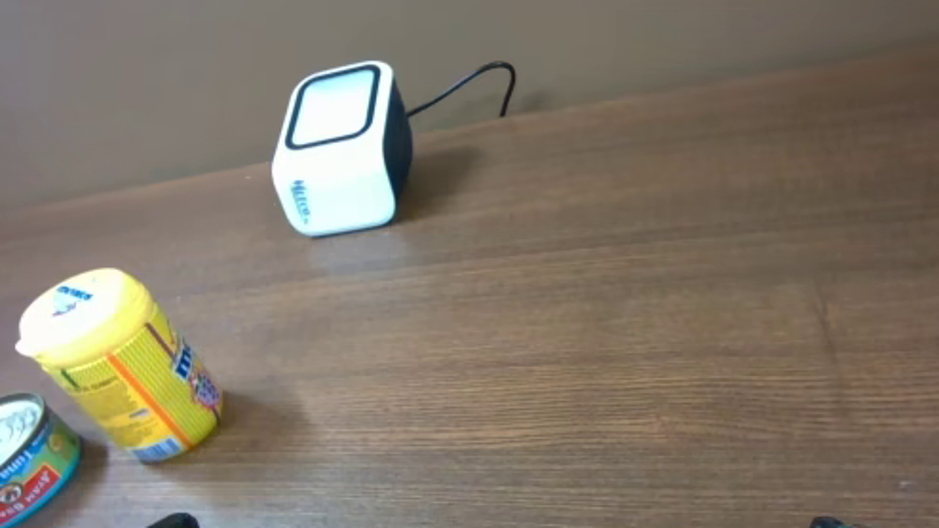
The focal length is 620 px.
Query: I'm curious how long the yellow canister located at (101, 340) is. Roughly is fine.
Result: 101 millimeters.
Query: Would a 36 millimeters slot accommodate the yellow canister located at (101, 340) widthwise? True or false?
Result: False.
